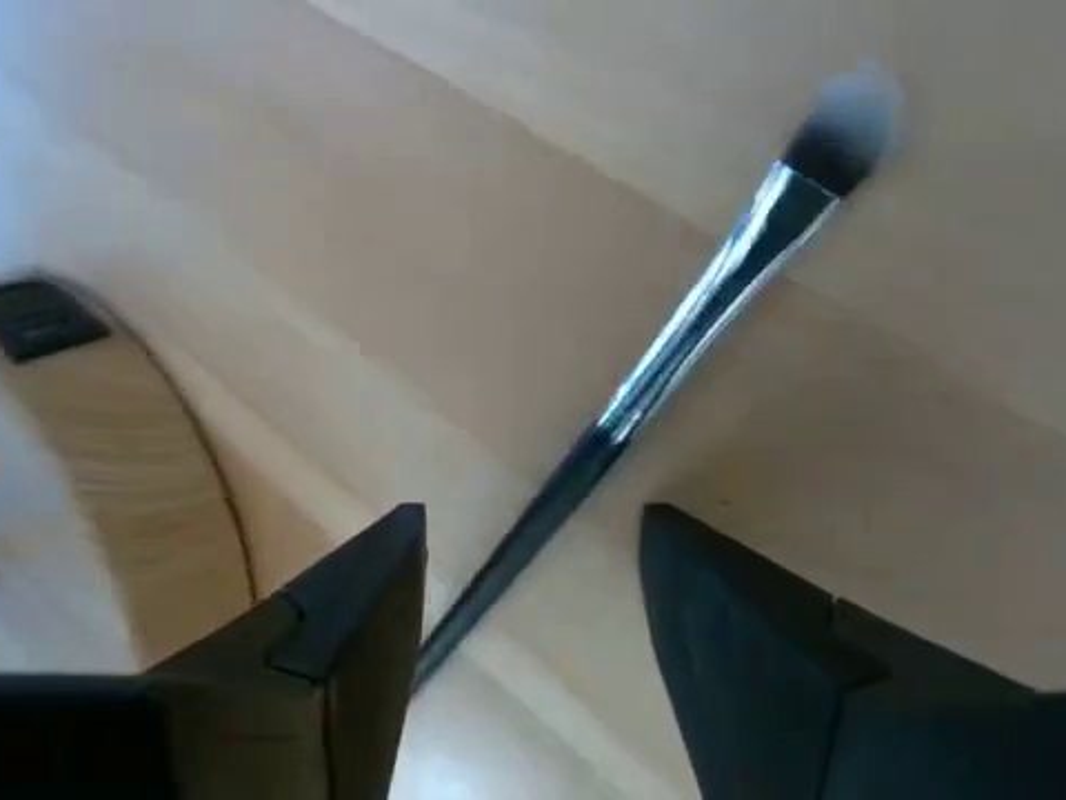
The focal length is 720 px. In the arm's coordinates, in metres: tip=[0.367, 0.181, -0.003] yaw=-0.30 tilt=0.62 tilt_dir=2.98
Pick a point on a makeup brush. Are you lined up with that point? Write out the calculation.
Makeup brush: at (838, 145)
Going straight down, the gripper lands at: (552, 520)
Error right in the image ≈ 0.031 m
Error up in the image ≈ 0.057 m
Image right, in the arm's axes = (cos(yaw), sin(yaw)) = (cos(-0.30), sin(-0.30)) = (0.955, -0.296)
Image up, in the arm's axes = (-sin(yaw), cos(yaw)) = (0.296, 0.955)
Move = error right · image right + error up · image up = 0.031 · (0.955, -0.296) + 0.057 · (0.296, 0.955) = (0.046, 0.045) m
Goal = tip + move = (0.367, 0.181) + (0.046, 0.045) = (0.413, 0.226) m
Distance to move = √(0.046² + 0.045²) = 0.064 m
Lined up (within 0.02 m)? 0.064 ≥ 0.02, so no
